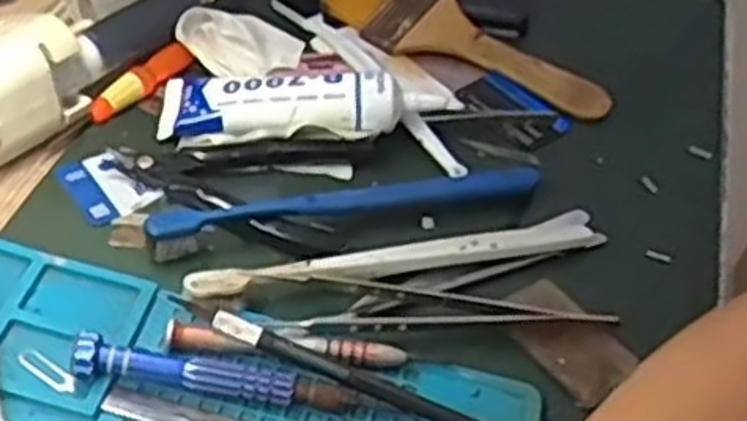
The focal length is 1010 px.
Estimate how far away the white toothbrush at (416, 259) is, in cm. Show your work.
Edge pixels: (184, 294), (590, 226)
Physical size across the view ≈ 17.7 cm
Size in the image = √((590 - 184)² + (294 - 226)²) = 412 px
Depth = focal length · physical size / size in the image = 1010 · 17.7 / 412 = 43.4 cm
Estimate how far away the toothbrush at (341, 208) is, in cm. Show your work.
Edge pixels: (143, 225), (541, 180)
Physical size across the view ≈ 17.9 cm
Size in the image = √((541 - 143)² + (225 - 180)²) = 401 px
Depth = focal length · physical size / size in the image = 1010 · 17.9 / 401 = 45.1 cm
